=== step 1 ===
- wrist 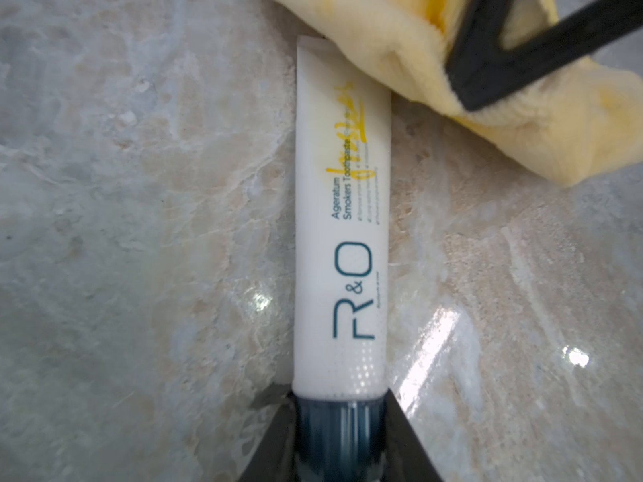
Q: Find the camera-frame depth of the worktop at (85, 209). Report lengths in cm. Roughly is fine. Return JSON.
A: {"value_cm": 11}
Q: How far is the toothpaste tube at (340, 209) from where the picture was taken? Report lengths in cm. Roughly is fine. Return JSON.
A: {"value_cm": 10}
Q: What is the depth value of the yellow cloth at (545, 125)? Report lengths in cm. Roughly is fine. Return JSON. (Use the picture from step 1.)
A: {"value_cm": 8}
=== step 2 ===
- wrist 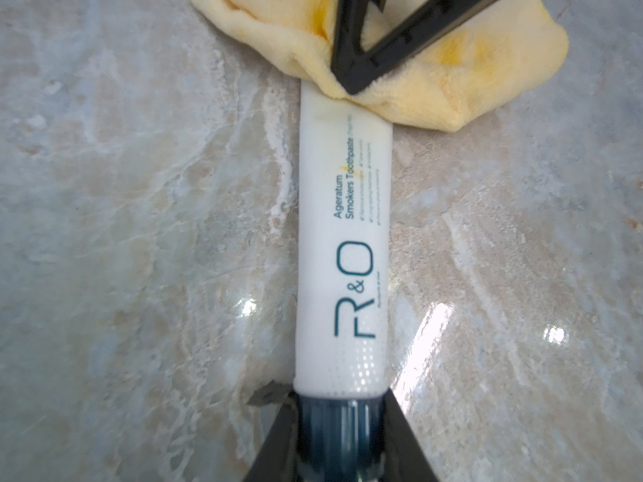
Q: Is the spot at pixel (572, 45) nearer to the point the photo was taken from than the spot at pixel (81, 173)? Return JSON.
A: {"value": false}
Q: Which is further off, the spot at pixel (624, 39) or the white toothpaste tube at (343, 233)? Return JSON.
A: {"value": "spot at pixel (624, 39)"}
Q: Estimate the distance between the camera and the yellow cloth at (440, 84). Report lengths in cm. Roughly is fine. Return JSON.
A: {"value_cm": 12}
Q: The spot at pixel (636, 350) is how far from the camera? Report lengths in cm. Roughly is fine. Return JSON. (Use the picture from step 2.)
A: {"value_cm": 12}
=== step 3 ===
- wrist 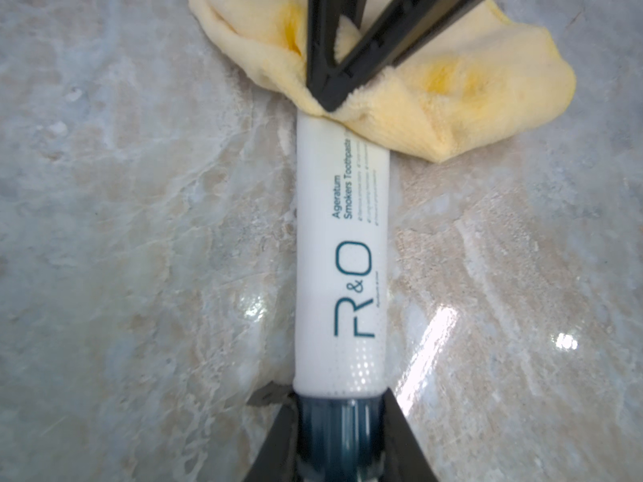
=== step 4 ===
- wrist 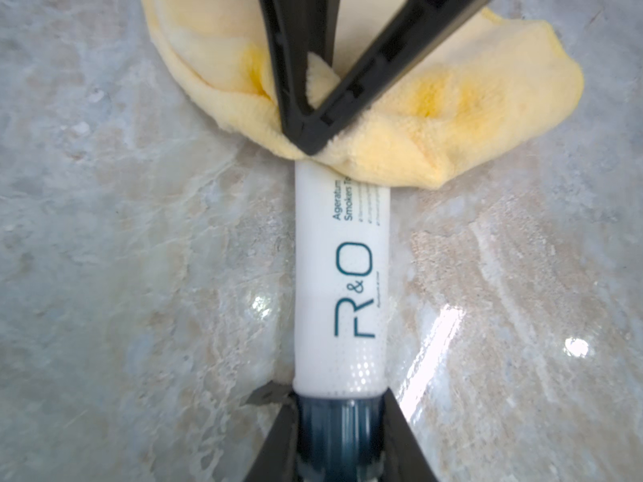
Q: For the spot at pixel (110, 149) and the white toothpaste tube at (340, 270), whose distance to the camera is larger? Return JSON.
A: {"value": "spot at pixel (110, 149)"}
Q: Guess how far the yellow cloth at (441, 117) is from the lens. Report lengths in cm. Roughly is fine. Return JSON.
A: {"value_cm": 10}
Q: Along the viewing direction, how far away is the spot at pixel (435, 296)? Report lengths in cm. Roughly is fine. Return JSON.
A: {"value_cm": 11}
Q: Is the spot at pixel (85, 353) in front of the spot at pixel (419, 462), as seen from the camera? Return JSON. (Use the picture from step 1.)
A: {"value": false}
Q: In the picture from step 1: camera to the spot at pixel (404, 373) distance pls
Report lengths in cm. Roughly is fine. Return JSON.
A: {"value_cm": 10}
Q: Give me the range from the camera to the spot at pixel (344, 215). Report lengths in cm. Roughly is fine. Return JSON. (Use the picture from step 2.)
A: {"value_cm": 10}
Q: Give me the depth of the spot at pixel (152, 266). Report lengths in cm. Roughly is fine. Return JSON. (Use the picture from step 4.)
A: {"value_cm": 11}
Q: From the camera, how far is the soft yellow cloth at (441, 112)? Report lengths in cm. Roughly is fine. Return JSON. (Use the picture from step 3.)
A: {"value_cm": 11}
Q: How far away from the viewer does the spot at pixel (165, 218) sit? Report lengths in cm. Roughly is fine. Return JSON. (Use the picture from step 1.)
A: {"value_cm": 11}
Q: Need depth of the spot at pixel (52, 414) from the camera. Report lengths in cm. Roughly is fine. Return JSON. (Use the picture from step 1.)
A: {"value_cm": 9}
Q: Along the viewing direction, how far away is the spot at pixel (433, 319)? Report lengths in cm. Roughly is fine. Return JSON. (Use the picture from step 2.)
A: {"value_cm": 11}
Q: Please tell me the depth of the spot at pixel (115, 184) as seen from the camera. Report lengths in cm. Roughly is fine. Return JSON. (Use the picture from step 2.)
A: {"value_cm": 11}
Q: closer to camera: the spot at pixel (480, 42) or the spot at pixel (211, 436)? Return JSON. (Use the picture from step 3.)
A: {"value": "spot at pixel (211, 436)"}
